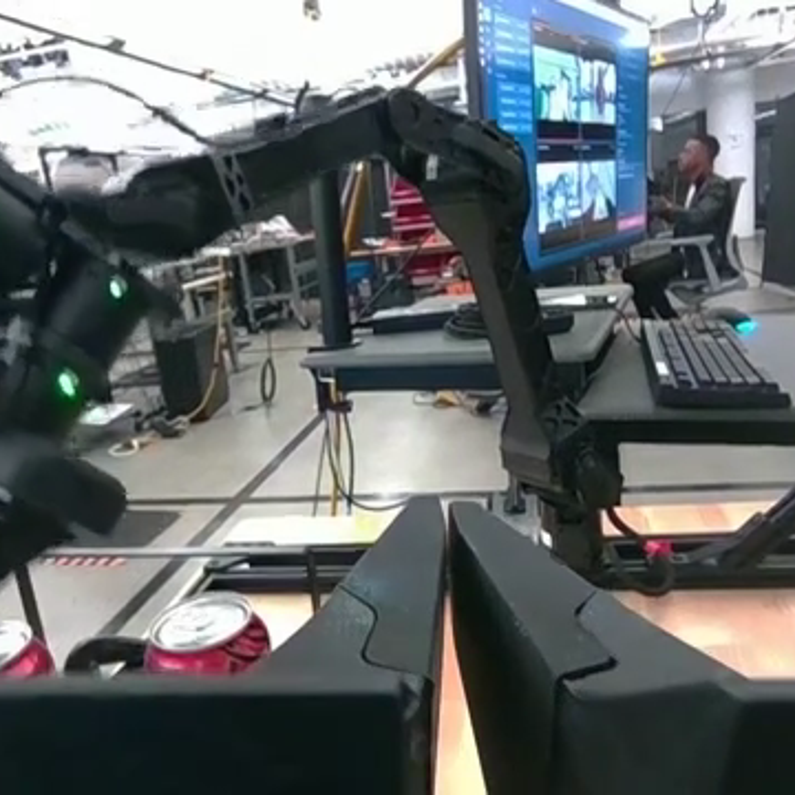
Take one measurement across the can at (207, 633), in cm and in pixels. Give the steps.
Actual size: about 6.0 cm
Edges: (151, 633), (268, 633)
Size in the image = 268 - 151 = 117 px
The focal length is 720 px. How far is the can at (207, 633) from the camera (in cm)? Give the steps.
Distance from the camera = focal length * actual size / size in the image = 720 * 6.0 / 117 = 36.9 cm
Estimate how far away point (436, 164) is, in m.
0.53
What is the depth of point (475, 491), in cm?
295.0
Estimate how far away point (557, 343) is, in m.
1.07
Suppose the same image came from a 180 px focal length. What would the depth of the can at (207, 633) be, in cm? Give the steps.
Distance from the camera = focal length * actual size / size in the image = 180 * 6.0 / 117 = 9.2 cm
